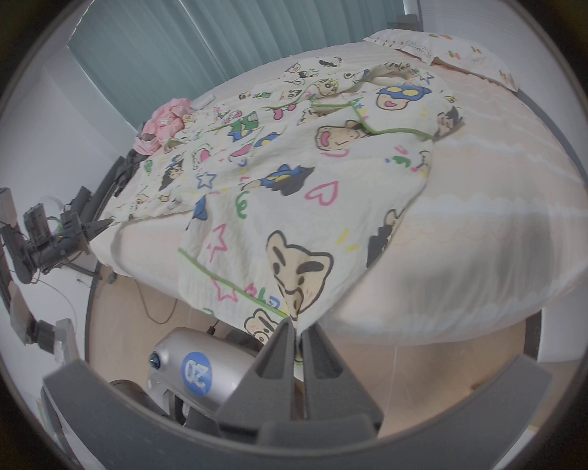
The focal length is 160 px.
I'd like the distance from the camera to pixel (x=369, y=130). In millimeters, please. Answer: Its depth is about 106 mm.
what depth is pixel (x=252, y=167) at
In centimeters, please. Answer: Roughly 14.2 cm from the viewpoint.
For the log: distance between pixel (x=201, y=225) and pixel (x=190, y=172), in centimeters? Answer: Straight line: 14.6 cm.
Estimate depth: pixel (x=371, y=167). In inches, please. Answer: It's 3.7 in away.
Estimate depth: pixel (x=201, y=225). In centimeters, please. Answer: About 10.9 cm.
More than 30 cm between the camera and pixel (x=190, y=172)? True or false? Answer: false
